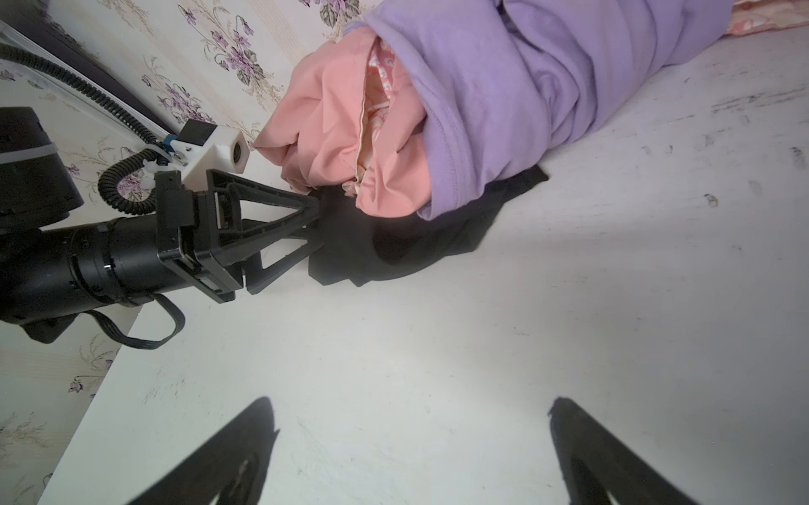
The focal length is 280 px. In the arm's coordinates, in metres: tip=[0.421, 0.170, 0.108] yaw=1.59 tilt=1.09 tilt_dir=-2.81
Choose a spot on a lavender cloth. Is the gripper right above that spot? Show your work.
Lavender cloth: at (523, 70)
Going straight down, the gripper lands at: (494, 419)
Error right in the image ≈ 0.066 m
Error up in the image ≈ 0.166 m
Image right, in the arm's axes = (cos(yaw), sin(yaw)) = (cos(1.59), sin(1.59)) = (-0.019, 1.000)
Image up, in the arm's axes = (-sin(yaw), cos(yaw)) = (-1.000, -0.019)
Move = error right · image right + error up · image up = 0.066 · (-0.019, 1.000) + 0.166 · (-1.000, -0.019) = (-0.167, 0.063) m
Goal = tip + move = (0.421, 0.170) + (-0.167, 0.063) = (0.254, 0.233) m
Distance to move = √((-0.167)² + 0.063²) = 0.178 m
Lined up (within 0.02 m)? 0.178 ≥ 0.02, so no
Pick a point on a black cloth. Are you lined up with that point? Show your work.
Black cloth: at (372, 248)
Going straight down, the gripper lands at: (494, 419)
Error right in the image ≈ -0.056 m
Error up in the image ≈ 0.100 m
Image right, in the arm's axes = (cos(yaw), sin(yaw)) = (cos(1.59), sin(1.59)) = (-0.019, 1.000)
Image up, in the arm's axes = (-sin(yaw), cos(yaw)) = (-1.000, -0.019)
Move = error right · image right + error up · image up = -0.056 · (-0.019, 1.000) + 0.100 · (-1.000, -0.019) = (-0.099, -0.058) m
Goal = tip + move = (0.421, 0.170) + (-0.099, -0.058) = (0.322, 0.112) m
Distance to move = √((-0.099)² + (-0.058)²) = 0.115 m
Lined up (within 0.02 m)? 0.115 ≥ 0.02, so no
